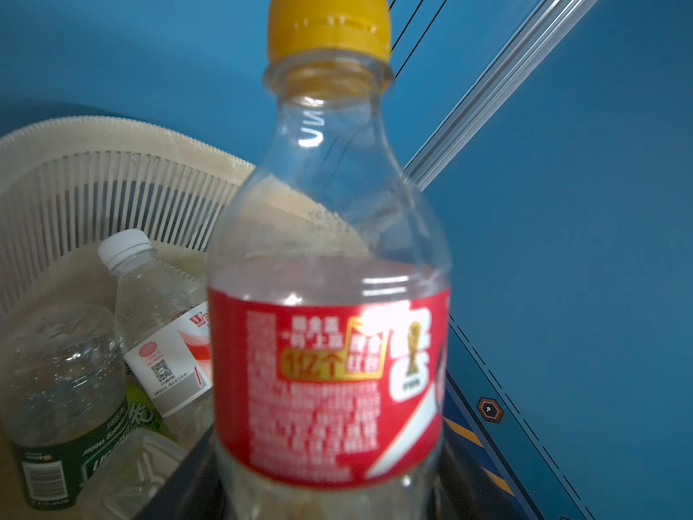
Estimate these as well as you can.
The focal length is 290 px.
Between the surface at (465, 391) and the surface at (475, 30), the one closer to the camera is the surface at (475, 30).
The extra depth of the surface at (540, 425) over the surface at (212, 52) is 28 centimeters.
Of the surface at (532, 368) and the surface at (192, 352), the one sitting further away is the surface at (532, 368).
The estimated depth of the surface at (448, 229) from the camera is 59 centimeters.
